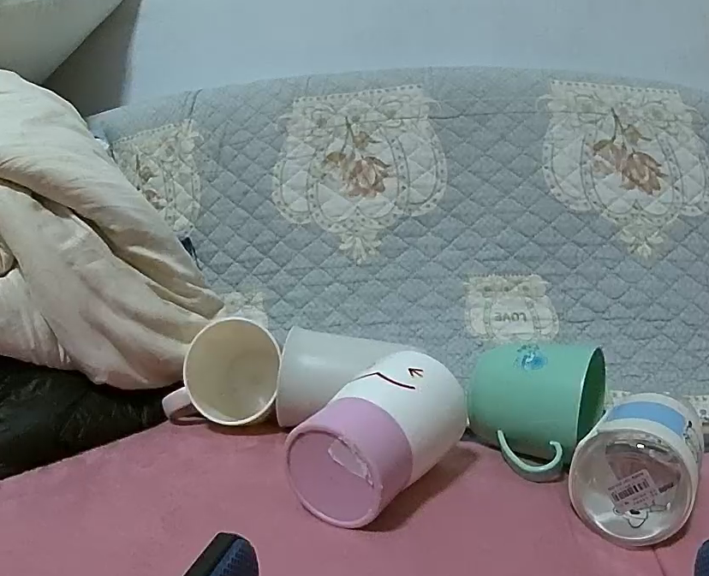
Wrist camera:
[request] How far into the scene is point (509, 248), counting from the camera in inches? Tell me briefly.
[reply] Close to 20.0 in.
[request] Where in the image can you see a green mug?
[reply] (537, 398)
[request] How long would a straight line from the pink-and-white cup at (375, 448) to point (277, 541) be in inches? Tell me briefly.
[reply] About 2.9 in.
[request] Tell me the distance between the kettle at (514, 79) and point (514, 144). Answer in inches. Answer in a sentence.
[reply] I don't see a kettle.
